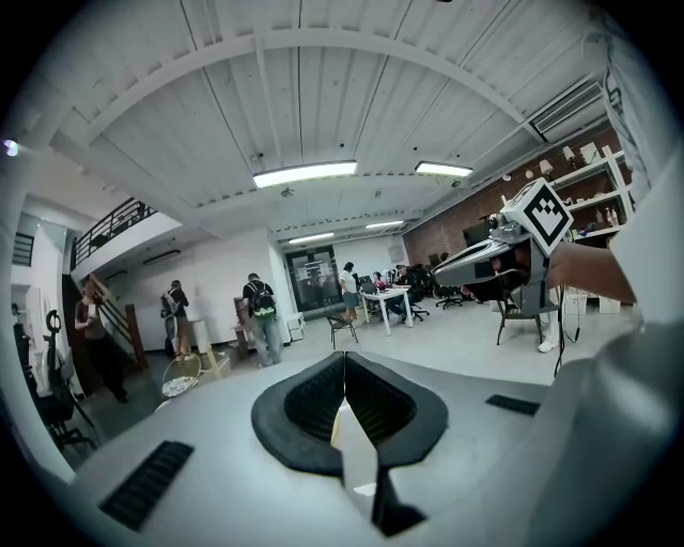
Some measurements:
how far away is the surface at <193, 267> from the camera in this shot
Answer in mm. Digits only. 2993
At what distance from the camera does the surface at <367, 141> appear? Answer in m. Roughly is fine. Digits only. 1.76
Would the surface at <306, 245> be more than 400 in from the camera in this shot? no
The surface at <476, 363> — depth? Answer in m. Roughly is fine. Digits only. 1.31
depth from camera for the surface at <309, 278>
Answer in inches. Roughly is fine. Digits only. 199
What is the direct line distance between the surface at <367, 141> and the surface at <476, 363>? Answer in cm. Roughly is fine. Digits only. 297
